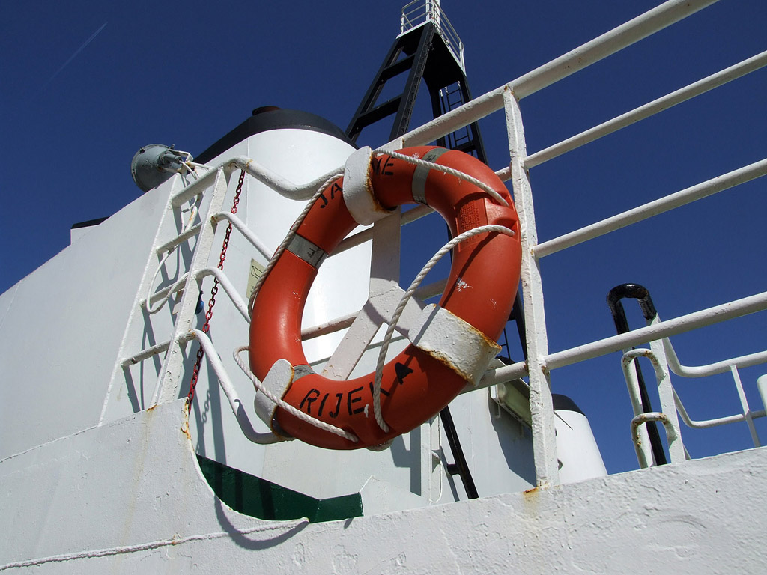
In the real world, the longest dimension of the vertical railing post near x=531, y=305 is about 101 cm.
